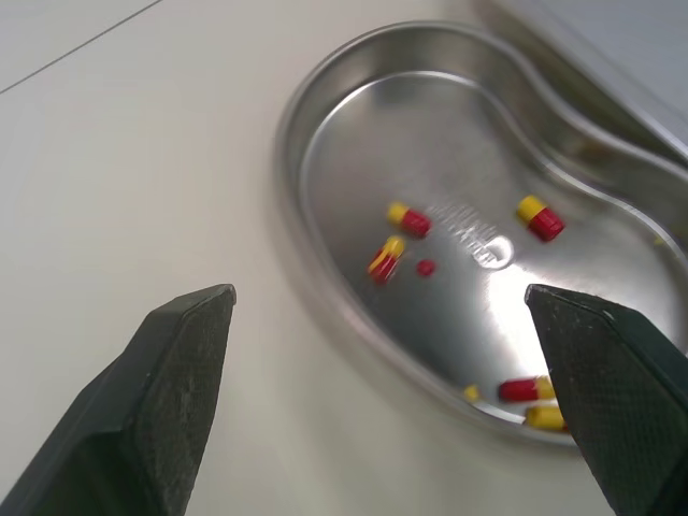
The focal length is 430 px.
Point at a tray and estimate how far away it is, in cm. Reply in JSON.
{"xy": [431, 117], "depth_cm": 19.3}
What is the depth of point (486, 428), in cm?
14.3
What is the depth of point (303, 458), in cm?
14.1
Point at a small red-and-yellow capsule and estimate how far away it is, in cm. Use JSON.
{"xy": [385, 260], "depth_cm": 16.8}
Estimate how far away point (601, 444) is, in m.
0.07
